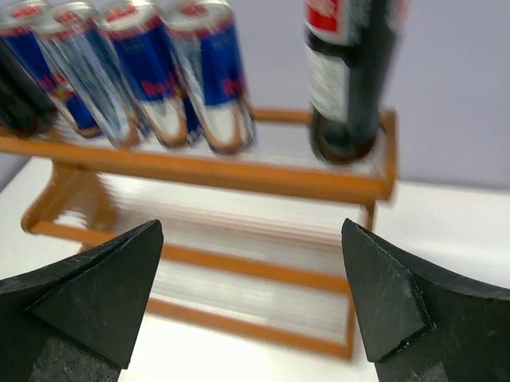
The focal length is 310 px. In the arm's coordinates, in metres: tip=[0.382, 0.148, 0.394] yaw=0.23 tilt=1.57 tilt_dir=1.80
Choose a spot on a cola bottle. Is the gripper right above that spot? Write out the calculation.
Cola bottle: at (353, 36)
Spot straight below the gripper: (295, 374)
Offset right in the image ≈ 0.066 m
Offset up in the image ≈ 0.116 m
Image right, in the arm's axes = (cos(yaw), sin(yaw)) = (cos(0.23), sin(0.23)) = (0.974, 0.228)
Image up, in the arm's axes = (-sin(yaw), cos(yaw)) = (-0.228, 0.974)
Move = offset right × image right + offset up × image up = 0.066 × (0.974, 0.228) + 0.116 × (-0.228, 0.974) = (0.038, 0.128) m
Target = tip + move = (0.382, 0.148) + (0.038, 0.128) = (0.420, 0.276) m
Length of the move = √(0.038² + 0.128²) = 0.134 m
Lined up (within 0.02 m)? 0.134 ≥ 0.02, so no
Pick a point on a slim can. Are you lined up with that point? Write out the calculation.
Slim can: at (130, 24)
Spot straight below the gripper: (295, 374)
Offset right in the image ≈ -0.090 m
Offset up in the image ≈ 0.163 m
Image right, in the arm's axes = (cos(yaw), sin(yaw)) = (cos(0.23), sin(0.23)) = (0.974, 0.228)
Image up, in the arm's axes = (-sin(yaw), cos(yaw)) = (-0.228, 0.974)
Move = offset right × image right + offset up × image up = -0.090 × (0.974, 0.228) + 0.163 × (-0.228, 0.974) = (-0.125, 0.138) m
Target = tip + move = (0.382, 0.148) + (-0.125, 0.138) = (0.257, 0.286) m
Length of the move = √((-0.125)² + 0.138²) = 0.186 m
Lined up (within 0.02 m)? 0.186 ≥ 0.02, so no
